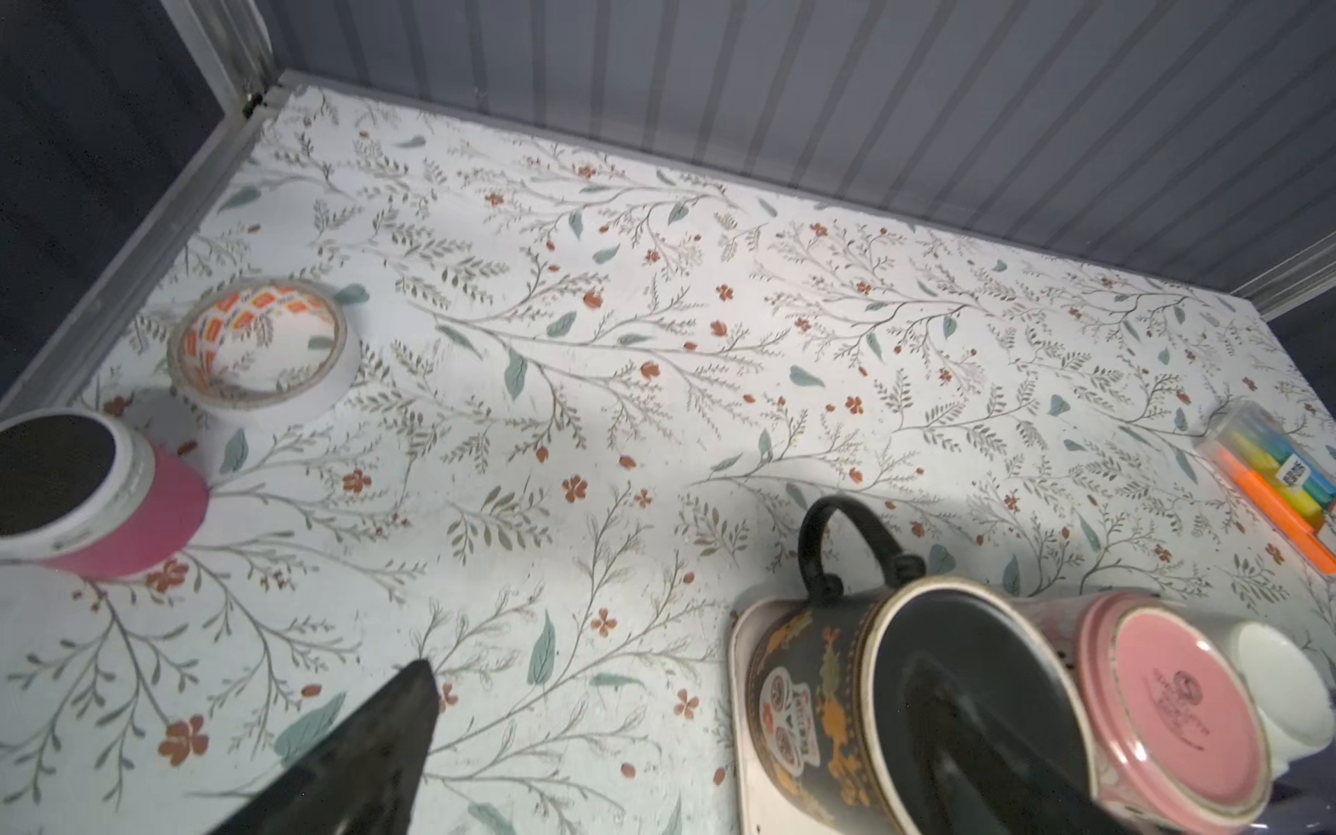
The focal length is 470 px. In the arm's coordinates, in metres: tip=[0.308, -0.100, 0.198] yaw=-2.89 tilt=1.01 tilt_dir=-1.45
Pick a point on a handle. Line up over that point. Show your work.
Handle: at (902, 566)
Where the gripper would land: (594, 706)
Offset right in the picture ≈ 0.127 m
Offset up in the picture ≈ 0.049 m
Picture right, in the arm's axes = (cos(yaw), sin(yaw)) = (cos(-2.89), sin(-2.89)) = (-0.969, -0.249)
Picture up, in the arm's axes = (-sin(yaw), cos(yaw)) = (0.249, -0.969)
Move = offset right × picture right + offset up × picture up = 0.127 × (-0.969, -0.249) + 0.049 × (0.249, -0.969) = (-0.111, -0.079) m
Goal = tip + move = (0.308, -0.100) + (-0.111, -0.079) = (0.197, -0.179) m
Distance to move = √((-0.111)² + (-0.079)²) = 0.136 m
Already lined up (within 0.02 m)? 0.136 ≥ 0.02, so no
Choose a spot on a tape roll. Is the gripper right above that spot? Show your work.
Tape roll: at (261, 349)
Where the gripper would land: (594, 706)
Offset right in the picture ≈ -0.227 m
Offset up in the picture ≈ 0.189 m
Picture right, in the arm's axes = (cos(yaw), sin(yaw)) = (cos(-2.89), sin(-2.89)) = (-0.969, -0.249)
Picture up, in the arm's axes = (-sin(yaw), cos(yaw)) = (0.249, -0.969)
Move = offset right × picture right + offset up × picture up = -0.227 × (-0.969, -0.249) + 0.189 × (0.249, -0.969) = (0.267, -0.127) m
Goal = tip + move = (0.308, -0.100) + (0.267, -0.127) = (0.575, -0.227) m
Distance to move = √(0.267² + (-0.127)²) = 0.296 m
Lined up (within 0.02 m)? 0.296 ≥ 0.02, so no
